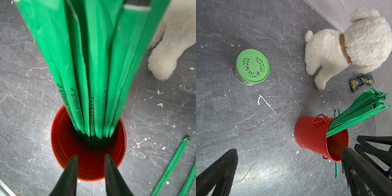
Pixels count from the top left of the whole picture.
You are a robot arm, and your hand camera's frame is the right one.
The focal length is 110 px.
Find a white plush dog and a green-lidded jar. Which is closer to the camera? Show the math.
White plush dog: pixel (353, 47), depth ≈ 28.7 cm
Green-lidded jar: pixel (253, 66), depth ≈ 22.7 cm
Comparison: 22.7 < 28.7
Closer: green-lidded jar
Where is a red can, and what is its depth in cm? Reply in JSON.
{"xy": [309, 134], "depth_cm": 27.5}
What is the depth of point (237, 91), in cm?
25.0
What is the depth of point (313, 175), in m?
0.35
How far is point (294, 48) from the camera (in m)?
0.36
